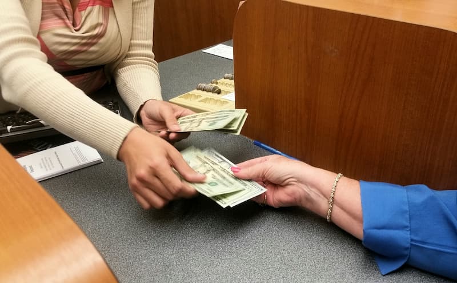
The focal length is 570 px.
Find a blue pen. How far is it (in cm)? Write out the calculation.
Pixel: (272, 150)
Edges: (253, 142), (297, 159)
Apparent size = √((297 - 253)² + (159 - 142)²) = 47 px
Physical size ≈ 9.8 cm
Distance from the camera = focal length · physical size / apparent size = 570 · 9.8 / 47 = 118.9 cm
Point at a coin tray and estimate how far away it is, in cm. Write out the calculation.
Pixel: (207, 98)
Edges: (170, 102), (234, 90)
Apparent size = √((234 - 170)² + (102 - 90)²) = 65 px
Physical size ≈ 14.6 cm
Distance from the camera = focal length · physical size / apparent size = 570 · 14.6 / 65 = 128.0 cm
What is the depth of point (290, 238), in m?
0.930
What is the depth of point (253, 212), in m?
0.986
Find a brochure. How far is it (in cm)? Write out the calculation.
Pixel: (59, 160)
Edges: (23, 166), (98, 154)
Apparent size = √((98 - 23)² + (166 - 154)²) = 76 px
Physical size ≈ 15.3 cm
Distance from the camera = focal length · physical size / apparent size = 570 · 15.3 / 76 = 114.8 cm
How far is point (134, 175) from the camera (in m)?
0.951
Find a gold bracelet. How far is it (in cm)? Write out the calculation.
Pixel: (332, 196)
Edges: (327, 221), (338, 173)
Apparent size = √((338 - 327)² + (221 - 173)²) = 49 px
Physical size ≈ 8.0 cm
Distance from the camera = focal length · physical size / apparent size = 570 · 8.0 / 49 = 93.1 cm
